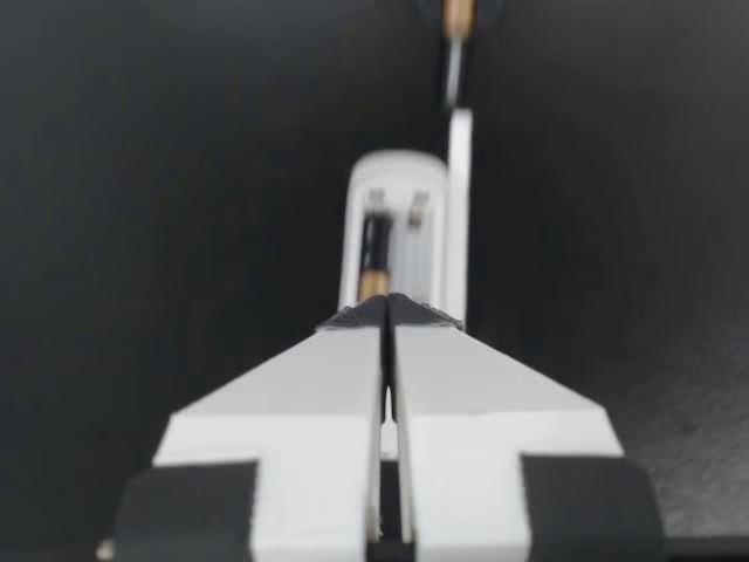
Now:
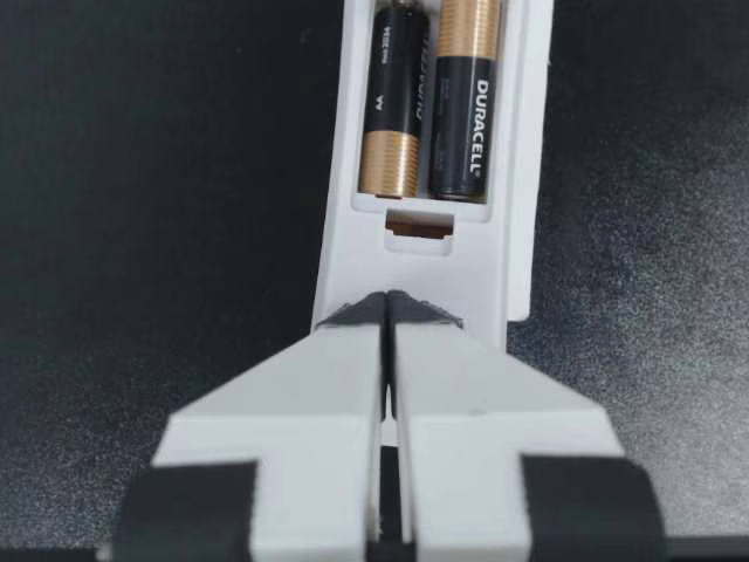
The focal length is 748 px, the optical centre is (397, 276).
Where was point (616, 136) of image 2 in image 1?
[510, 284]
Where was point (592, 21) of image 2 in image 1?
[492, 222]
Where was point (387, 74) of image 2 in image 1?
[371, 246]
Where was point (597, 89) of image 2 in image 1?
[497, 259]
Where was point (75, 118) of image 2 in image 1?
[187, 285]
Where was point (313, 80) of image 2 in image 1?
[328, 259]
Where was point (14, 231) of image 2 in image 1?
[146, 351]
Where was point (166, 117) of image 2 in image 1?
[241, 283]
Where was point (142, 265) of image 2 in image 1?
[224, 368]
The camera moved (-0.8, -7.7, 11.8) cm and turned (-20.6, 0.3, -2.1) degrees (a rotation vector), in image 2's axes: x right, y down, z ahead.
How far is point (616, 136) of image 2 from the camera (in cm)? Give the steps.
Match in image 1: (510, 284)
Lens distortion: small
Without the rotation = (510, 284) rotated by (20.6, -0.3, 2.1) degrees = (518, 9)
Shift in y = 9 - 136 = -127 px
Pixels from centre = 9 - 276 = -267 px
Depth = (focal length * move down - pixels from centre * move ahead) / shift = (748 * (-7.7) - (-267) * 11.8) / (-127) = (-5759.6 - (-3150.6)) / (-127) = -2609 / (-127) = 20.5 cm
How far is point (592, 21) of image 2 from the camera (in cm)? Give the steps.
Match in image 1: (492, 222)
Lens distortion: small
Without the rotation = (492, 222) rotated by (20.6, -0.3, 2.1) degrees = (504, -64)
Shift in x = 504 - 592 = -88 px
Pixels from centre = 504 - 397 = 107 px
Depth = (focal length * move right - pixels from centre * move ahead) / shift = (748 * (-0.8) - 107 * 11.8) / (-88) = (-598.4 - 1262.6) / (-88) = -1861 / (-88) = 21.1 cm
